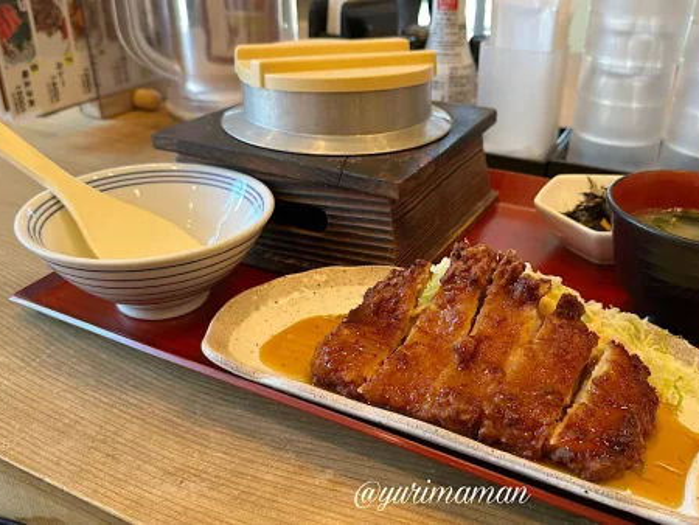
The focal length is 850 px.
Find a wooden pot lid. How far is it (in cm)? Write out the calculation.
Position in the image: (334, 66)
Edge pixels: (236, 66), (435, 66)
Size in the image = 435 − 236 = 199 px
Real size ≈ 12.2 cm
Depth = focal length × real size ÷ size in the image = 850 × 12.2 ÷ 199 = 52.1 cm
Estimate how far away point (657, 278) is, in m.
0.436
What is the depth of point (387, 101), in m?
0.517
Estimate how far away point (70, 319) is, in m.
0.462
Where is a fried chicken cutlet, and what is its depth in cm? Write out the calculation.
Position in the image: (488, 347)
Edge pixels: (445, 427), (524, 264)
Size in the image = √((524 − 445)² + (427 − 264)²) = 181 px
Real size ≈ 8.6 cm
Depth = focal length × real size ÷ size in the image = 850 × 8.6 ÷ 181 = 40.4 cm
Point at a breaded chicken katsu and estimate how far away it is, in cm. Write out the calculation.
Position in the image: (494, 364)
Edge pixels: (348, 314), (653, 420)
Size in the image = √((653 − 348)² + (420 − 314)²) = 323 px
Real size ≈ 15.1 cm
Depth = focal length × real size ÷ size in the image = 850 × 15.1 ÷ 323 = 39.7 cm
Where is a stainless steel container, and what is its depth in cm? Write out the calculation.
Position in the image: (337, 101)
Edge pixels: (226, 112), (445, 112)
Size in the image = 445 − 226 = 219 px
Real size ≈ 13.2 cm
Depth = focal length × real size ÷ size in the image = 850 × 13.2 ÷ 219 = 51.2 cm
